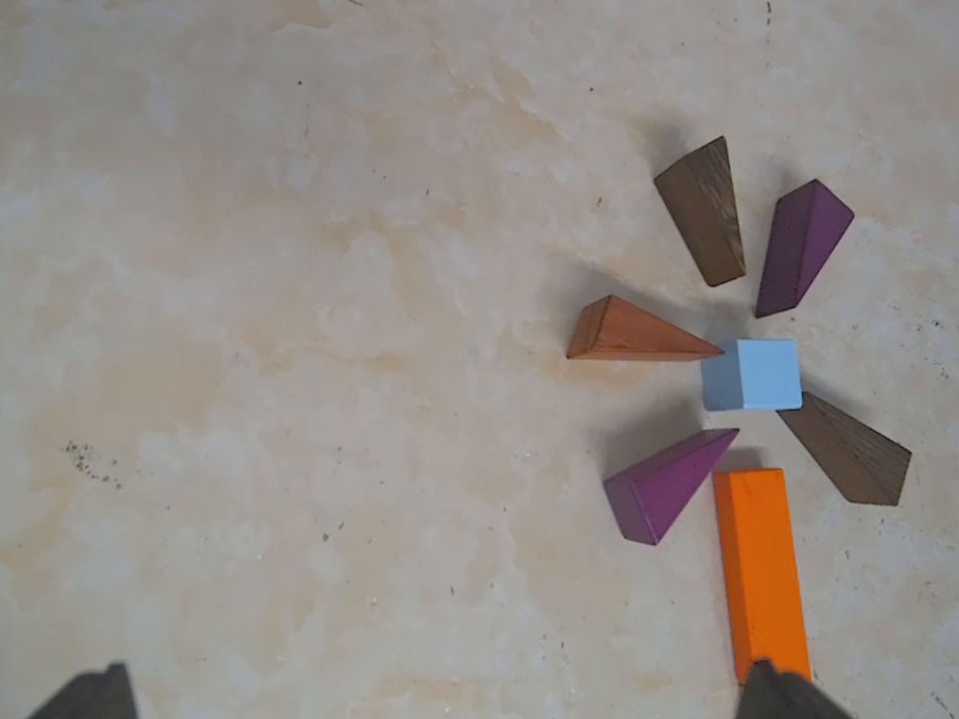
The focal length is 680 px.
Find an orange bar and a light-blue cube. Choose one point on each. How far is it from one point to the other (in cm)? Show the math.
Orange bar: pixel (754, 515), depth: about 30.8 cm
Light-blue cube: pixel (754, 376), depth: about 30.2 cm
Gap in the image plane: about 5.9 cm
Depth gap = 30.8 - 30.2 = 0.6 cm
Distance = sqrt(gap in the image plane^2 + depth gap^2) = sqrt(5.9^2 + 0.6^2) = 5.9 cm
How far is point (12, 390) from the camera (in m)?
0.271
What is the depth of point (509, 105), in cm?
33.3
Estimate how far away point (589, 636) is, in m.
0.299
